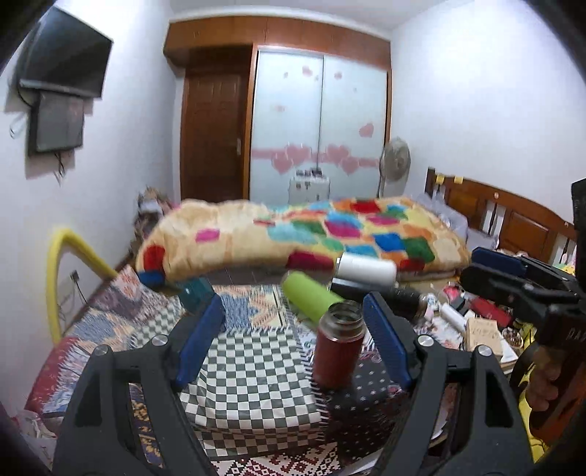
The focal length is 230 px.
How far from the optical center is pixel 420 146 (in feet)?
5.62

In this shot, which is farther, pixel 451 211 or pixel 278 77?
pixel 278 77

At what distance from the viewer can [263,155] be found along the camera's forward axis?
2.13m

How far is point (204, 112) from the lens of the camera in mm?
2346

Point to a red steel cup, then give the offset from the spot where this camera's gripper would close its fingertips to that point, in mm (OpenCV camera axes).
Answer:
[339, 348], offset (52, 91, 96)

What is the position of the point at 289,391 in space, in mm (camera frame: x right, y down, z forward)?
(-5, 211, 253)

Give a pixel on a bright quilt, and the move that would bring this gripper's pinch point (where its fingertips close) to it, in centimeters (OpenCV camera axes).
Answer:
[311, 234], offset (7.1, -3.9, 73.0)

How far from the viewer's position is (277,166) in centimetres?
218.8

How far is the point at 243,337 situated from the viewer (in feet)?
1.16

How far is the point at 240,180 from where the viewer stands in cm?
272.8

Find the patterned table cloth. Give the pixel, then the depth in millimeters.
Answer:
[253,381], 267 millimeters

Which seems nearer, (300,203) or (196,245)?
(196,245)

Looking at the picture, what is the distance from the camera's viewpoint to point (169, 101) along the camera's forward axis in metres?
2.03

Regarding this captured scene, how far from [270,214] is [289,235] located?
0.41m

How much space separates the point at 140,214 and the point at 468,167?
2.62 m

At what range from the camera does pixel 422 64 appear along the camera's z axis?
1380mm

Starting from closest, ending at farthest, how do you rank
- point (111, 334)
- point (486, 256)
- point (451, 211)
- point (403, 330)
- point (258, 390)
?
1. point (403, 330)
2. point (486, 256)
3. point (258, 390)
4. point (111, 334)
5. point (451, 211)

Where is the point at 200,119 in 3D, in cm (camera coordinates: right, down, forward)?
(-116.4, -146.0, 236.7)

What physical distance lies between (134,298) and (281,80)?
221.9 cm

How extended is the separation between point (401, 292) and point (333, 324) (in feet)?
0.77
